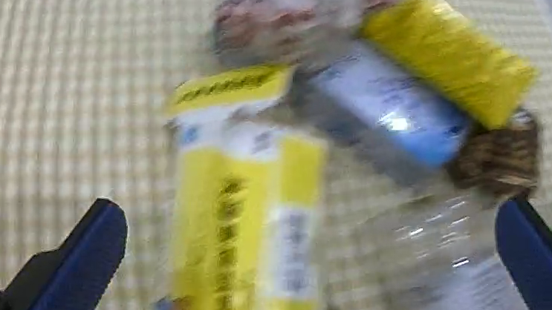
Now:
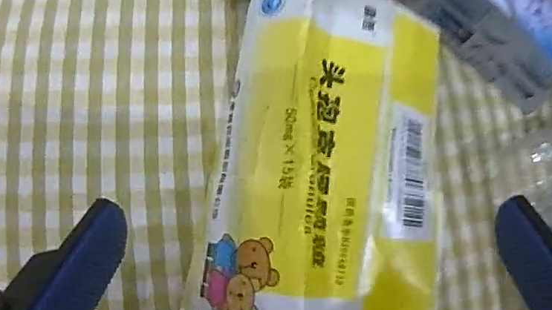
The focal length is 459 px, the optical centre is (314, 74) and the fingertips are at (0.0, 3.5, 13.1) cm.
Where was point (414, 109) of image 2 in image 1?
[298, 206]
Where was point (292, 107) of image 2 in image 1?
[204, 211]
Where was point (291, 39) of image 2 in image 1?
[203, 162]
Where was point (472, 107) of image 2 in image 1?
[363, 196]
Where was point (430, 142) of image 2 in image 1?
[319, 228]
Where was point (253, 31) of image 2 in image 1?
[180, 155]
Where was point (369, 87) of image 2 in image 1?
[262, 193]
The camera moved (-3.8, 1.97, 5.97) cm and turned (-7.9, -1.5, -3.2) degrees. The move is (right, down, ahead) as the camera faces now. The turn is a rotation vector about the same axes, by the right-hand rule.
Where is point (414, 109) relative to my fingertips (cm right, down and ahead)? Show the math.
Same point in image 1: (298, 206)
Lens distortion: small
With the camera's turn undone = (298, 206) rotated by (7.9, 1.5, 3.2) degrees = (305, 139)
Disparity in x = 305 - 414 = -109 px
Pixels from centre = 305 - 314 = -9 px
Depth = (focal length * move right - pixels from centre * move ahead) / disparity = (459 * (-3.8) - (-9) * 5.97) / (-109) = (-1744.2 - (-53.73)) / (-109) = -1690.47 / (-109) = 15.5 cm
Right of the camera = (x - centre x) * depth / focal length = (414 - 314) * 15.5 / 459 = 3.4 cm
Down from the camera = (y - centre y) * depth / focal length = (109 - 74) * 15.5 / 459 = 1.2 cm
Offset = (right, down, depth) - fingertips = (3.4, 1.2, 15.5) - (0.0, 3.5, 13.1) = (3.4, -2.3, 2.4) cm
Between the fingers? no
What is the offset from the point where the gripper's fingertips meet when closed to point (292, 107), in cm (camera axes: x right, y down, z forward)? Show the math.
Same point in image 1: (204, 211)
Lens distortion: too large to triangulate
Depth by eye ≈ 13.0 cm
Right of the camera = (x - centre x) * depth / focal length = (292 - 314) * 13.0 / 459 = -0.6 cm
Down from the camera = (y - centre y) * depth / focal length = (107 - 74) * 13.0 / 459 = 0.9 cm
Offset = (right, down, depth) - fingertips = (-0.6, 0.9, 13.0) - (0.0, 3.5, 13.1) = (-0.6, -2.6, -0.1) cm
Between the fingers? no
